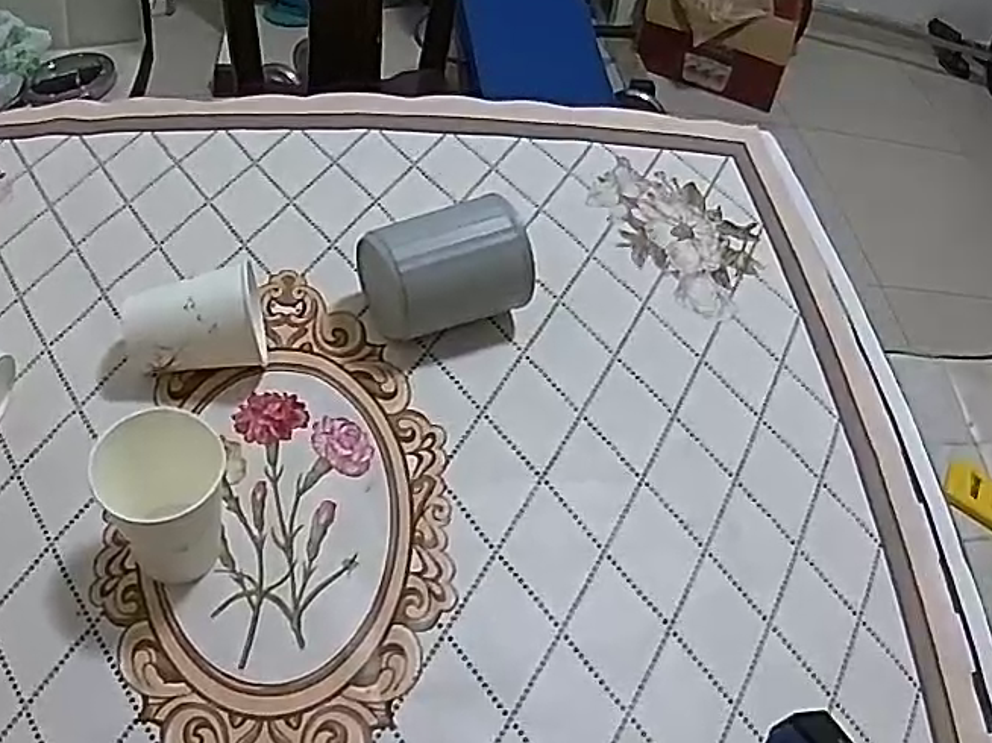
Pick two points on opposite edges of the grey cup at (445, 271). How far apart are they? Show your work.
Physical span ≈ 7.6 cm
Opposite edges: (428, 213), (461, 323)
Apparent span = √((461 − 428)² + (323 − 213)²) = 115 px
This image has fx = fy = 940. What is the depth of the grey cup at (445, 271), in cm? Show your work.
Distance = focal length × physical span / apparent span = 940 × 7.6 / 115 = 62.1 cm
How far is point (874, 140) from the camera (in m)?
2.117
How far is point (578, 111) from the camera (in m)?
0.823
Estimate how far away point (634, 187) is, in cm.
76.0
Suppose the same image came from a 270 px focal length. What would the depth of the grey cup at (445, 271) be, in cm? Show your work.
Distance = focal length × physical span / apparent span = 270 × 7.6 / 115 = 17.8 cm
